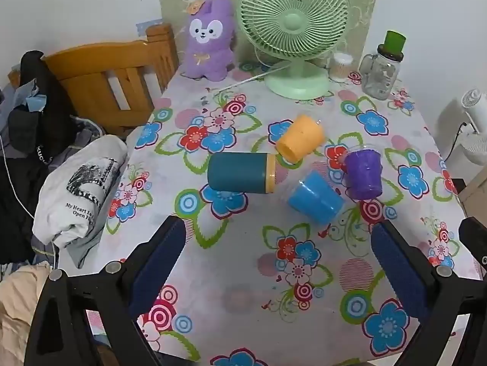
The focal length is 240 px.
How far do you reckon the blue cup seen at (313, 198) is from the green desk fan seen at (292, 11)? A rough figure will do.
32 centimeters.

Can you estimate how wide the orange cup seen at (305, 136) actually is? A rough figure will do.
6 centimeters.

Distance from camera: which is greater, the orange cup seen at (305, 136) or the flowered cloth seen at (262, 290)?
The orange cup.

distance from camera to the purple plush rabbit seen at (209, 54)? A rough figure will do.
55 centimeters.

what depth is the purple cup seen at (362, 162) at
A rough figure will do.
38 centimeters.

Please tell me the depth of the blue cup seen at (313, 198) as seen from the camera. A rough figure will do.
34 centimeters.

